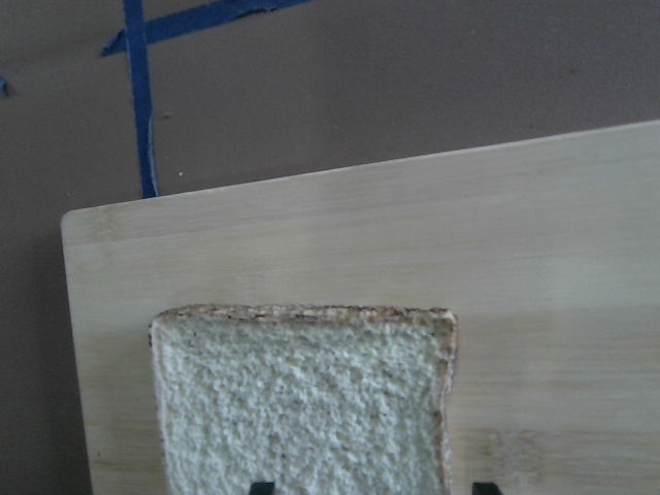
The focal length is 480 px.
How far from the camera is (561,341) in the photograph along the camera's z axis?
0.151 metres

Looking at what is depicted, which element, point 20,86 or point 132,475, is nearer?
point 132,475

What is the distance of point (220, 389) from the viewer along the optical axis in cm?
17.5

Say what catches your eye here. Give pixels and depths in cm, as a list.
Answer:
- bread (298, 402): 16.5 cm

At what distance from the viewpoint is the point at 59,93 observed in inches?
8.94

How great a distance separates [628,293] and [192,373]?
0.150 meters

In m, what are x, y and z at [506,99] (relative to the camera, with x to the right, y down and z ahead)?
(0.061, -0.051, 0.166)

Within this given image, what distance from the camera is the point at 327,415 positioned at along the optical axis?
6.39 inches

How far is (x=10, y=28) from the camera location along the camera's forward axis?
235 mm

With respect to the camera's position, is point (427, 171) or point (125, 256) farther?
point (125, 256)

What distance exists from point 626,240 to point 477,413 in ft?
0.237

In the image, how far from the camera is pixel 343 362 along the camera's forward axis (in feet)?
0.524

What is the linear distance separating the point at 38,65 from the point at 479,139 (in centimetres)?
21.0

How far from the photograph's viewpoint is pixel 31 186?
0.235 m

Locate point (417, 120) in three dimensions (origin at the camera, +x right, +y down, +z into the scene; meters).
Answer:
(0.032, -0.047, 0.176)

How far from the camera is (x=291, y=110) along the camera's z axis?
0.627ft

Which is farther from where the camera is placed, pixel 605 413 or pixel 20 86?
pixel 20 86

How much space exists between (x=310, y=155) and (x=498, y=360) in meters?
0.102
